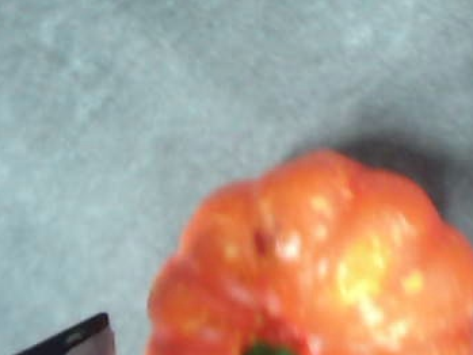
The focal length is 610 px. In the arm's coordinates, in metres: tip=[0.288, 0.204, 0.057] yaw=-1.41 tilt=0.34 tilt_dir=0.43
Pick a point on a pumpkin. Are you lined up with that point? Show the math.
Pumpkin: pixel (316, 323)
Spot straight below the gripper: (328, 330)
Gap right in the image ≈ -0.003 m
Gap up in the image ≈ 0.002 m
Image right, in the arm's axes = (cos(yaw), sin(yaw)) = (cos(-1.41), sin(-1.41)) = (0.160, -0.987)
Image up, in the arm's axes = (-sin(yaw), cos(yaw)) = (0.987, 0.160)
Move = gap right × image right + gap up × image up = -0.003 × (0.160, -0.987) + 0.002 × (0.987, 0.160) = (0.001, 0.003) m
Goal = tip + move = (0.288, 0.204) + (0.001, 0.003) = (0.289, 0.207) m
Distance to move = √(0.001² + 0.003²) = 0.003 m
Lined up (within 0.02 m)? 0.003 < 0.02, so yes
